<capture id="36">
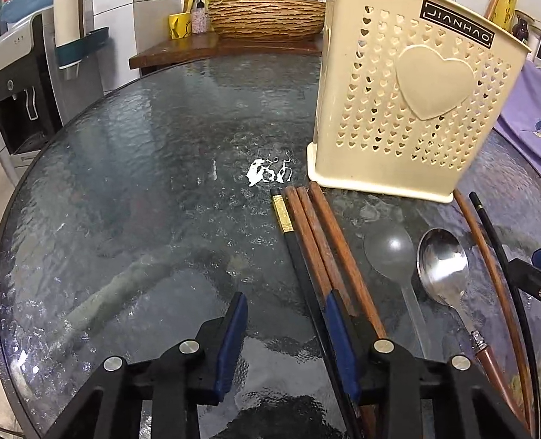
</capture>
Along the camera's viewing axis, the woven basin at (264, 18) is 22 inches out.
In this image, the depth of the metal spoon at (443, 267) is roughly 5 inches.
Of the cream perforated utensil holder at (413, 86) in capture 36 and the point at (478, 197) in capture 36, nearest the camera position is the cream perforated utensil holder at (413, 86) in capture 36.
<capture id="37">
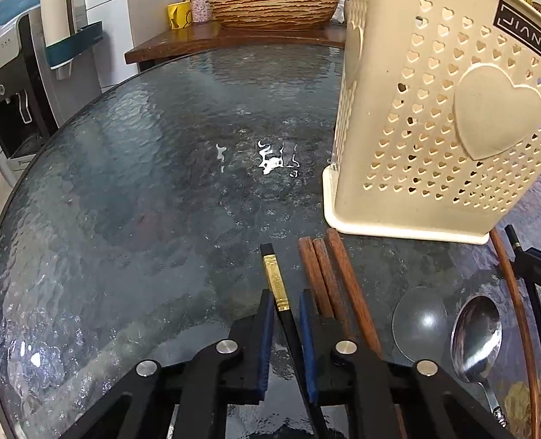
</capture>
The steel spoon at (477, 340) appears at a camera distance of 4 inches.
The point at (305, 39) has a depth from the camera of 20 inches.
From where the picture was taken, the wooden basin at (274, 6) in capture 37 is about 19 inches away.
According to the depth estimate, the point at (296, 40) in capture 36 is 25 inches from the camera.
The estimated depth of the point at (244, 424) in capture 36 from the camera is 4 inches.
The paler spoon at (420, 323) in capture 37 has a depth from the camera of 5 inches.
